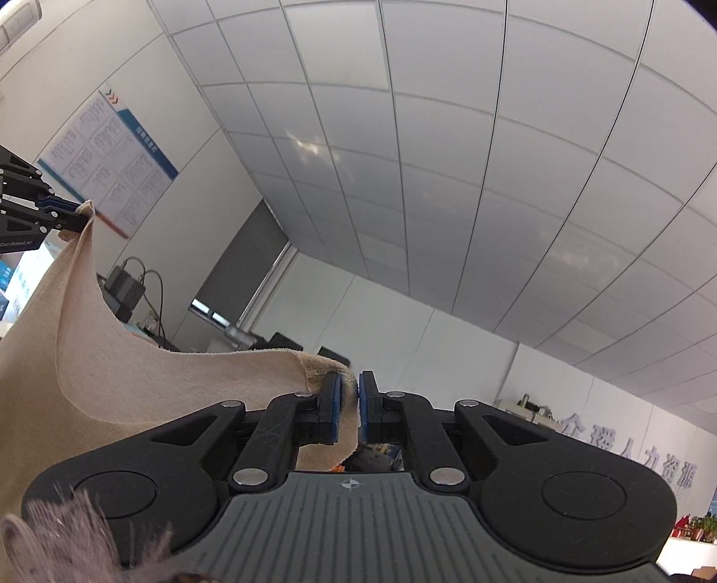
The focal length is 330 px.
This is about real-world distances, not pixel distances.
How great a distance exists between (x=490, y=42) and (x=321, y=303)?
3929 mm

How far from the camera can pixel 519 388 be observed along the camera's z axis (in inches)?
142.13

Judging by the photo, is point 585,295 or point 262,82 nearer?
point 262,82

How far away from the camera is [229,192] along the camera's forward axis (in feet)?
11.011

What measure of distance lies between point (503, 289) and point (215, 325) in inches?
133.05

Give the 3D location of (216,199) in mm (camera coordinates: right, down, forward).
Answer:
(-1386, -1055, 3241)

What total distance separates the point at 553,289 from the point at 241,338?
3.526 meters

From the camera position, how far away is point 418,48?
1.311m

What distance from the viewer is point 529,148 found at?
1514 mm

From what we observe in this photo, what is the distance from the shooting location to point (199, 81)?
2257mm

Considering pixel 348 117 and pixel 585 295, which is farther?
pixel 585 295

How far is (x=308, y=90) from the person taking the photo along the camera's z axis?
195.7 centimetres

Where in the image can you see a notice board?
(108, 157)

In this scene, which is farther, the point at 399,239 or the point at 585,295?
the point at 399,239

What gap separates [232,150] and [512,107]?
9.036 ft

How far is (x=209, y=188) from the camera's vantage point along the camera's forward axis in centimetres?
308.2

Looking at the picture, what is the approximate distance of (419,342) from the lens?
13.682 ft

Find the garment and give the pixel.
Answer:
(112, 359)

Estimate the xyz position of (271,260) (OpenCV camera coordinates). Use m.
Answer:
(-1.085, -0.563, 4.677)
